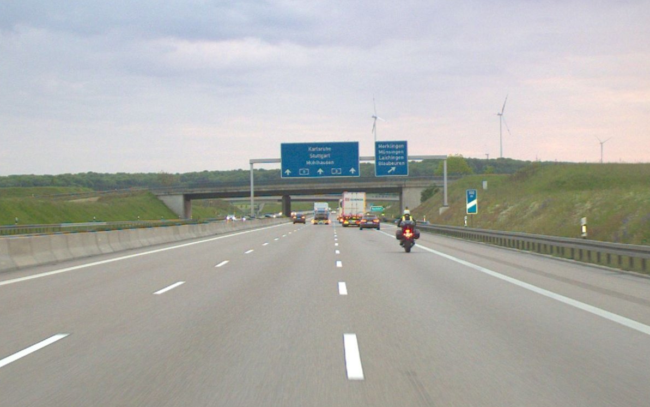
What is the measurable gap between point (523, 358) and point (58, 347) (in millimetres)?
5201

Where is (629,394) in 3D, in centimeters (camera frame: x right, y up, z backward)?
(259, -161, -1588)

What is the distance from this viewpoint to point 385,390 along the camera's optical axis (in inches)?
630

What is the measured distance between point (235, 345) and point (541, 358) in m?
3.56

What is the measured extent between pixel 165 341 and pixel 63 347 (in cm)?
162

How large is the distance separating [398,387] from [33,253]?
33556mm

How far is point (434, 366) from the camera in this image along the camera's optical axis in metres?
18.5

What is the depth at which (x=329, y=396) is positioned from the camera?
15455 mm

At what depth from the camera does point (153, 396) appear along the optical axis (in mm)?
15411

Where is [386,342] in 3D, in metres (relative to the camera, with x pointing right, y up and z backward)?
(0.71, -1.61, -21.78)

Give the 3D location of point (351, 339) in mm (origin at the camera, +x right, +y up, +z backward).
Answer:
(308, -1600, -22199)

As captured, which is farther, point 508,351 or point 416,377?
point 508,351

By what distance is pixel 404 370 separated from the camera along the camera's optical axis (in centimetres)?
1801

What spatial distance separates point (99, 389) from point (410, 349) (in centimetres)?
547

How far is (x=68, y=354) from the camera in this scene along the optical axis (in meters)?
19.7

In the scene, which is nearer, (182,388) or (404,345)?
(182,388)

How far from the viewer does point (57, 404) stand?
14683mm

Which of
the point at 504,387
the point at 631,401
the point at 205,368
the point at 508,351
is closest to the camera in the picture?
the point at 631,401

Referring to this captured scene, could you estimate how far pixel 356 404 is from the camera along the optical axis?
14.8 metres

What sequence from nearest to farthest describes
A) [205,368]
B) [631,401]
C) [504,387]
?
1. [631,401]
2. [504,387]
3. [205,368]

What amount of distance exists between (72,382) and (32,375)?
0.74 m

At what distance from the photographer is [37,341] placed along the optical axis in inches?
850

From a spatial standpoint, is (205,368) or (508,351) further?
(508,351)
